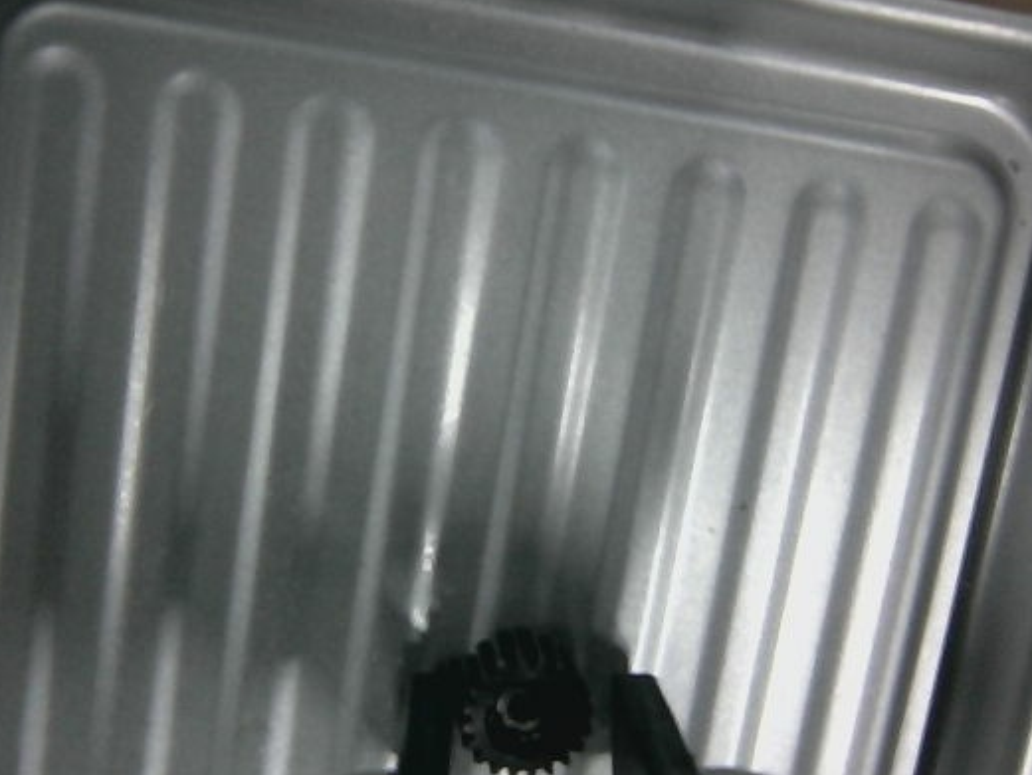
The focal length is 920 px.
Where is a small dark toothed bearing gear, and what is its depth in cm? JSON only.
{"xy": [525, 716], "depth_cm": 14.9}
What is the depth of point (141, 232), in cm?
14.2
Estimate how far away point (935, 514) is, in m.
0.16
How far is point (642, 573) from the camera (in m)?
0.16
